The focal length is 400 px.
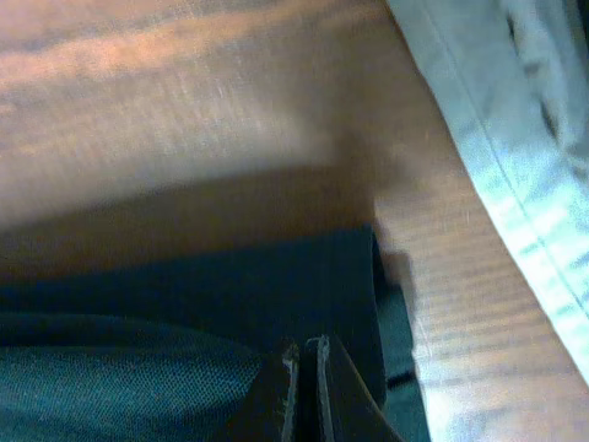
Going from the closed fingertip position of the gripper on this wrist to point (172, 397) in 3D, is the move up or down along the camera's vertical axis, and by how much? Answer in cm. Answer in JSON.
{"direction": "down", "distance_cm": 2.6}

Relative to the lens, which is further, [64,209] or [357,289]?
[64,209]

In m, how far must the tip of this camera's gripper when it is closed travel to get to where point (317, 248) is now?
0.077

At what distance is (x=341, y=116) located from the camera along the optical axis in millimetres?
159

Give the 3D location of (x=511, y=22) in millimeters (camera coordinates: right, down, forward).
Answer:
(77, -70, 137)

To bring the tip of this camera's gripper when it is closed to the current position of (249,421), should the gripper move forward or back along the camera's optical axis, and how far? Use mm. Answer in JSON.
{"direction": "back", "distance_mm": 37}

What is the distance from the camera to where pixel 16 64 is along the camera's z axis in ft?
0.558

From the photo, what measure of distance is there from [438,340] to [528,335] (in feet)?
0.126

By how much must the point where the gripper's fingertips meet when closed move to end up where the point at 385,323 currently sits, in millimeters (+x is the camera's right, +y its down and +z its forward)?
(36, 9, 74)

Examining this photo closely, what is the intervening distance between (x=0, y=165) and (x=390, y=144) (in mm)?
172

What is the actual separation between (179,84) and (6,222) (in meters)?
0.107

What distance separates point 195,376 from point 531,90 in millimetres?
158

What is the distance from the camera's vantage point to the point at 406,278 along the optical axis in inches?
6.72

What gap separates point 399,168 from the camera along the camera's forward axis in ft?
0.527

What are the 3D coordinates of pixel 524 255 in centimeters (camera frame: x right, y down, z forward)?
(9.4, 1.4, 15.9)

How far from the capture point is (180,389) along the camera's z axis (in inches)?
5.41

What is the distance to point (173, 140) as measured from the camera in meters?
0.170

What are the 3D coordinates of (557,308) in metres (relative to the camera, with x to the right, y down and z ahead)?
(0.109, 0.036, 0.161)

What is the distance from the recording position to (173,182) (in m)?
0.174

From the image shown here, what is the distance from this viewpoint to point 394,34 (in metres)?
0.149

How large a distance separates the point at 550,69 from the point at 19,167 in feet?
0.714

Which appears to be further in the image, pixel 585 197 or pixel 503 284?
pixel 503 284

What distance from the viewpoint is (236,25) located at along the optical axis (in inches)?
6.13

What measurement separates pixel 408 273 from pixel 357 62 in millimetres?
89

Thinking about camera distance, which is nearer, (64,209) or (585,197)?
(585,197)
